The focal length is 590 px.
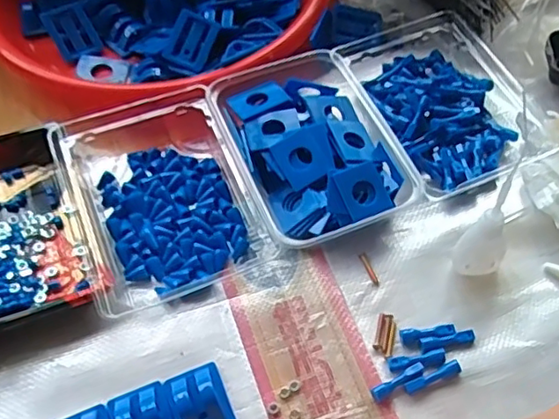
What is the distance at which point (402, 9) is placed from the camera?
55.7 cm

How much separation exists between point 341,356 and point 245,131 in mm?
185

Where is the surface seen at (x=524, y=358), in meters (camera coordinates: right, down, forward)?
(0.160, 0.097, 0.361)

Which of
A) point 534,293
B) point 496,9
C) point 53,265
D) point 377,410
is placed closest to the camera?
point 377,410

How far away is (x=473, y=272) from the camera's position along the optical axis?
397mm

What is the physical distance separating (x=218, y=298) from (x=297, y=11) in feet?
0.911

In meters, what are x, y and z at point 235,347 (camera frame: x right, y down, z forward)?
(-0.028, 0.092, 0.393)

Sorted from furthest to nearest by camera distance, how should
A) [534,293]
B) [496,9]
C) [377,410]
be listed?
[496,9] → [534,293] → [377,410]

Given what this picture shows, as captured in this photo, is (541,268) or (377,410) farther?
(541,268)

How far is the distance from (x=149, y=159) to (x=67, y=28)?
0.159m

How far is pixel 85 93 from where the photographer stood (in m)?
0.525

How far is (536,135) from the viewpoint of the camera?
0.449m

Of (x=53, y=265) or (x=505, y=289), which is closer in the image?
(x=505, y=289)

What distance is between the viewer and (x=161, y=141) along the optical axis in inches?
20.04

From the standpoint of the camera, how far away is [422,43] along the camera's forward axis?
543mm

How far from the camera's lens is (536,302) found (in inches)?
15.24

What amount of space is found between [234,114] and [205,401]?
21.8cm

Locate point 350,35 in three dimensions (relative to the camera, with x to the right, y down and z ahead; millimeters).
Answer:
(66, -153, 546)

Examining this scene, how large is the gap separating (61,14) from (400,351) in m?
0.413

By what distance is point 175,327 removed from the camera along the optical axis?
409 mm

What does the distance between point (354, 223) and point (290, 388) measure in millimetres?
122

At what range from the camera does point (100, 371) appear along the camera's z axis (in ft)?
1.290

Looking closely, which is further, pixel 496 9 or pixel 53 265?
pixel 496 9
